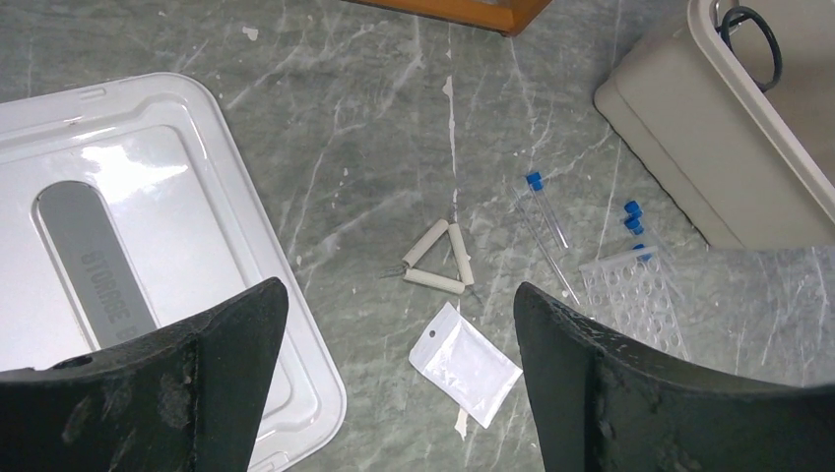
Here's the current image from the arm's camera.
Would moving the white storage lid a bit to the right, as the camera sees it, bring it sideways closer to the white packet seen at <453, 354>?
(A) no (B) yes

(B) yes

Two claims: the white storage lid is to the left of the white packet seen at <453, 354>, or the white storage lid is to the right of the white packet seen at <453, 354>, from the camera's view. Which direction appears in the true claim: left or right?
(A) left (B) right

(A) left

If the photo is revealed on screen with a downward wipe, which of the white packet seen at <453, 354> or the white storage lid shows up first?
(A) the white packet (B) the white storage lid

(B) the white storage lid

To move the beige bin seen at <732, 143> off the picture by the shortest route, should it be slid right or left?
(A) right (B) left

(A) right

